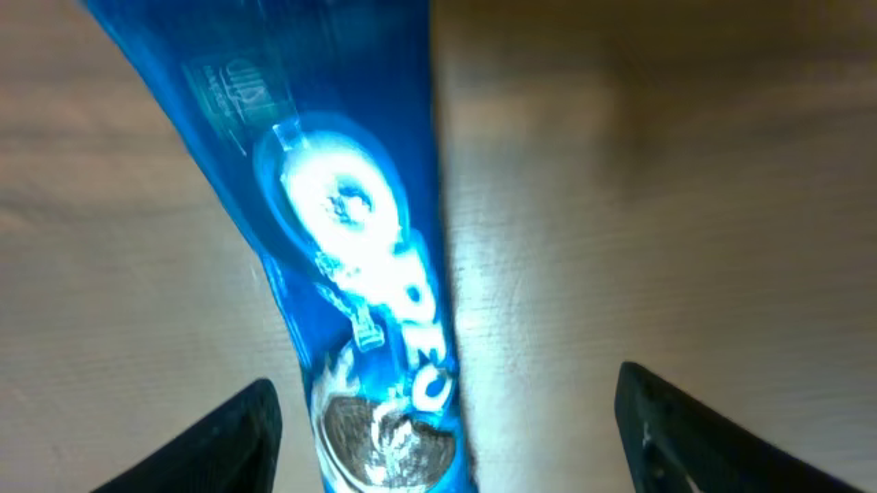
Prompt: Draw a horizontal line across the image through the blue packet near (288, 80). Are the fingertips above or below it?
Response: The fingertips appear below the blue packet near (288, 80) in the image.

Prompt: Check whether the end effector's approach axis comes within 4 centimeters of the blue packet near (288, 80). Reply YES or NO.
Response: NO

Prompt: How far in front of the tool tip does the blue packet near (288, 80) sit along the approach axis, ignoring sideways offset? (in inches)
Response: For the fingertips to be even with the blue packet near (288, 80), the arm must advance 1.2 inches.

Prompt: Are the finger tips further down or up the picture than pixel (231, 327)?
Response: The finger tips are further down in the picture.

